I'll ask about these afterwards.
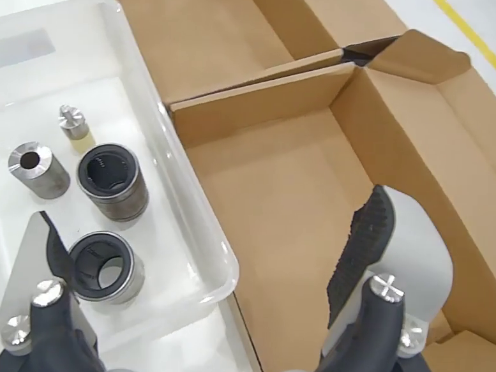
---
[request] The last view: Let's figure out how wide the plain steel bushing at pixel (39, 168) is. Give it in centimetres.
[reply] Something like 3.6 centimetres.
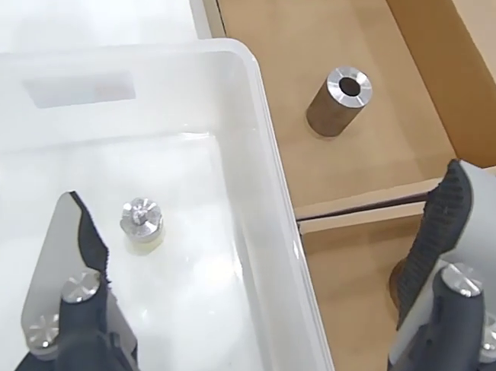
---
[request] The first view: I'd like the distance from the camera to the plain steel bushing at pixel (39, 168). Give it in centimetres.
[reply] 26.4 centimetres, roughly.
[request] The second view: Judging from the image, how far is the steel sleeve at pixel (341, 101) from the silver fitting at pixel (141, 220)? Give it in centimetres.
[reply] About 16.5 centimetres apart.
